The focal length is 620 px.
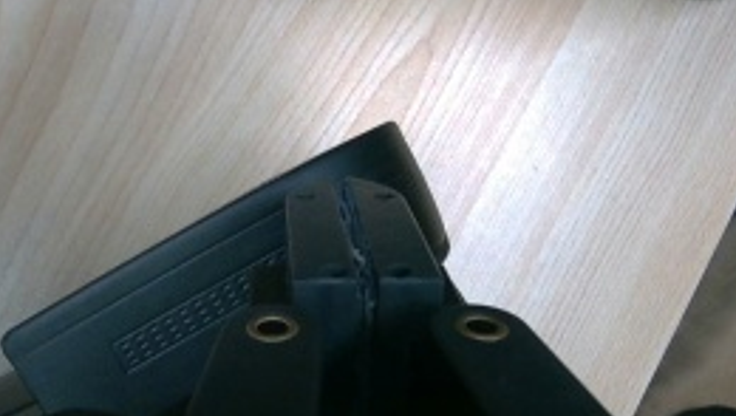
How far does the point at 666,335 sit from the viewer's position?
0.709 ft

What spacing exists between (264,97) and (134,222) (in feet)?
0.177

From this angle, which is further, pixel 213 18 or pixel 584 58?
pixel 584 58

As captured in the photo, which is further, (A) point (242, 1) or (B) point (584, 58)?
(B) point (584, 58)

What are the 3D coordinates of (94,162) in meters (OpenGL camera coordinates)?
(-0.080, 0.013, -0.173)

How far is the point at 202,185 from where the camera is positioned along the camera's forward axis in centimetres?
18.0

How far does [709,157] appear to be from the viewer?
0.223 metres

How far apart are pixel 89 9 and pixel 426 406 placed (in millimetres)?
155

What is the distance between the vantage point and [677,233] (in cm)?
21.9

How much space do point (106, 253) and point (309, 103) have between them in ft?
0.249

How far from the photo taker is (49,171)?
0.556 ft

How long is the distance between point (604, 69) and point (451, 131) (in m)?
0.057

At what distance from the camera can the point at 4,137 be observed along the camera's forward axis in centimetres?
16.7

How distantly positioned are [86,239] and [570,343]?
0.156m

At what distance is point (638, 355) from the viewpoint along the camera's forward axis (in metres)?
0.214

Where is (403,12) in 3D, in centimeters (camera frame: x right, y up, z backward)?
(1.0, 6.1, -19.8)

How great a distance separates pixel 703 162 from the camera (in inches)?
8.74

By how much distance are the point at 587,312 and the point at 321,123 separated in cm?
10.7

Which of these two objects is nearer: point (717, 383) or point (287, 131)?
point (287, 131)

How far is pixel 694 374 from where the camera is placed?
0.246m

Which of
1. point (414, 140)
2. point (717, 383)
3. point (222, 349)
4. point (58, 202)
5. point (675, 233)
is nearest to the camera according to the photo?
point (222, 349)

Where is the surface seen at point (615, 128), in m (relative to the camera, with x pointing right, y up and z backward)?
(0.080, 0.026, -0.214)

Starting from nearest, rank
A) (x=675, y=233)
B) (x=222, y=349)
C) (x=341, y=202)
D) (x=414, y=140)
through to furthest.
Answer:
(x=222, y=349) → (x=341, y=202) → (x=414, y=140) → (x=675, y=233)
